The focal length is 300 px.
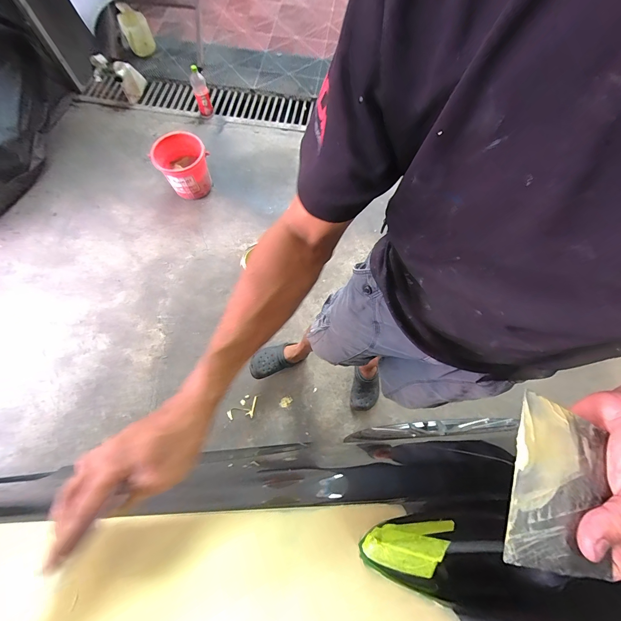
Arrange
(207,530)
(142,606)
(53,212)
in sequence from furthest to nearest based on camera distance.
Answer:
(53,212), (207,530), (142,606)

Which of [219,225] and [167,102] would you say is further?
[167,102]

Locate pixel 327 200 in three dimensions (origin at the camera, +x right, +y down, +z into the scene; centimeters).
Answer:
(1.6, -10.6, 28.9)

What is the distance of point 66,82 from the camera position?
1.800m

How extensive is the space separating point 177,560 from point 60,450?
122.6 centimetres

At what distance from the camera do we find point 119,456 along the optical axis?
27.1 centimetres

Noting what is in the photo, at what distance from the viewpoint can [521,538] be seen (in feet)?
0.708

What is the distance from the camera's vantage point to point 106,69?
200.1 centimetres

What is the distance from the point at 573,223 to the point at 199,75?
7.708 feet

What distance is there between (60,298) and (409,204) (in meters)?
1.654

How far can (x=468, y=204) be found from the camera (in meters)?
0.240

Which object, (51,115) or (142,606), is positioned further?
(51,115)

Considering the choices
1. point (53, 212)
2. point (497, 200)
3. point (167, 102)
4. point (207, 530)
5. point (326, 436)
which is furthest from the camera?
point (167, 102)

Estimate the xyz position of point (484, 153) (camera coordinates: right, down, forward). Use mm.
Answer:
(118, -106, 204)

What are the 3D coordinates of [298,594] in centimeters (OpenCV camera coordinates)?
(-1.0, 25.2, 26.7)

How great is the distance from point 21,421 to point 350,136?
64.17 inches

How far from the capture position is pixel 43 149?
1612 millimetres

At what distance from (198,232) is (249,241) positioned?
0.257 metres

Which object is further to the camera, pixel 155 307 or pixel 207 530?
pixel 155 307

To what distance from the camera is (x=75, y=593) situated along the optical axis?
27.2 centimetres

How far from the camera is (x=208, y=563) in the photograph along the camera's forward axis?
0.297 meters

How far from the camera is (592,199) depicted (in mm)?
181

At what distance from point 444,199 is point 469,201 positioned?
0.021 m
